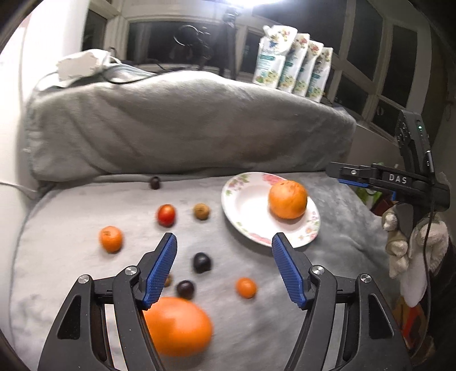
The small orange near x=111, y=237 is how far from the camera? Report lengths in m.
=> 0.195
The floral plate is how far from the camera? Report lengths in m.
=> 0.327
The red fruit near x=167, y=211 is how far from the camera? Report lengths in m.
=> 0.251
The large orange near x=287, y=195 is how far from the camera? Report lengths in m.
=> 0.278
